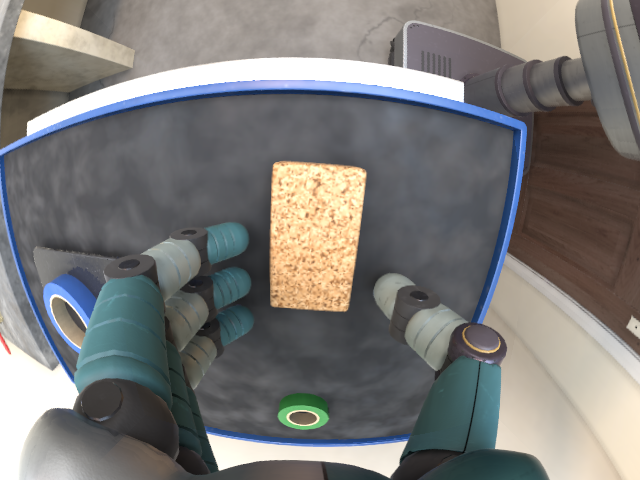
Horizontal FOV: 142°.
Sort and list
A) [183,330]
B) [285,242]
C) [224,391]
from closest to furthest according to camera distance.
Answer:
[183,330]
[285,242]
[224,391]

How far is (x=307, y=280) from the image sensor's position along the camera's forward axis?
188 mm

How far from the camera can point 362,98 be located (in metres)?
0.172

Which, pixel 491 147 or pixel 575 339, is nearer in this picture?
pixel 491 147

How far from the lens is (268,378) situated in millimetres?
265

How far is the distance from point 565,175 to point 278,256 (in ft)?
3.653

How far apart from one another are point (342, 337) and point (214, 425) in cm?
28.0

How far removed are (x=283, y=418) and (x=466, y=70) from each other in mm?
1129

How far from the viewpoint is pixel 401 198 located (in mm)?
198

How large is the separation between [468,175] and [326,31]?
1.131 m

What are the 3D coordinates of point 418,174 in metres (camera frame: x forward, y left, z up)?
(0.191, -0.078, 0.052)

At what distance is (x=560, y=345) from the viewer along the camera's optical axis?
0.621 meters

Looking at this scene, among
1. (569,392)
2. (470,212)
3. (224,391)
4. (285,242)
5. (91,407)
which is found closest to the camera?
(91,407)

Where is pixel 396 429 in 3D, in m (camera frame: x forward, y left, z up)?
(0.314, -0.118, -0.293)

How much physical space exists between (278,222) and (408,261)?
0.385 feet

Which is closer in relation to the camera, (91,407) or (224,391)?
(91,407)

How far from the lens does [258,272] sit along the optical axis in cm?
21.8

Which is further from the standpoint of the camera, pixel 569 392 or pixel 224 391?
pixel 569 392

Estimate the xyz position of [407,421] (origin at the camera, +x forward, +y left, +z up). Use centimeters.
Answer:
(30.6, -13.1, -27.2)

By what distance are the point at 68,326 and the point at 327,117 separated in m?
0.400

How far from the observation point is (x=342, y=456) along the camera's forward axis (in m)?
0.486

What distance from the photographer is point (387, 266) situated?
0.217m

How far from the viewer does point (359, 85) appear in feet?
0.523
